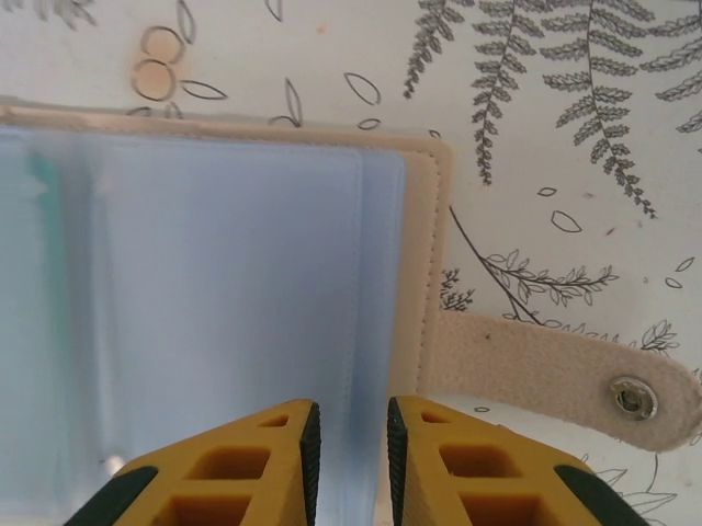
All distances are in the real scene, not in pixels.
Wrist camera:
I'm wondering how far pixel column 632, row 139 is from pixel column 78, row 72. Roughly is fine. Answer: Approx. 13 cm
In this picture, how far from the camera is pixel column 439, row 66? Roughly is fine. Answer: Approx. 10 cm
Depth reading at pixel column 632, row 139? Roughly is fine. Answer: Approx. 10 cm
